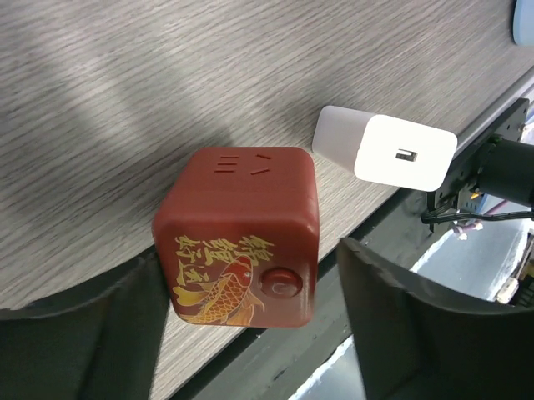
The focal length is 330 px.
Prompt: Which way, left or right, would the red cube socket travel in the picture if someone kicked it straight away from the white plug? Format: JSON
Response: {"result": "left"}

Prompt: Dragging a cursor across the photo from the left edge to the right edge, which would it pass first, the red cube socket or the white plug? Format: JSON
Response: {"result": "the red cube socket"}

Prompt: If objects were handed over in order from the top of the image to the bottom, which of the red cube socket or the white plug would be handed over last? Format: JSON
Response: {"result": "the red cube socket"}

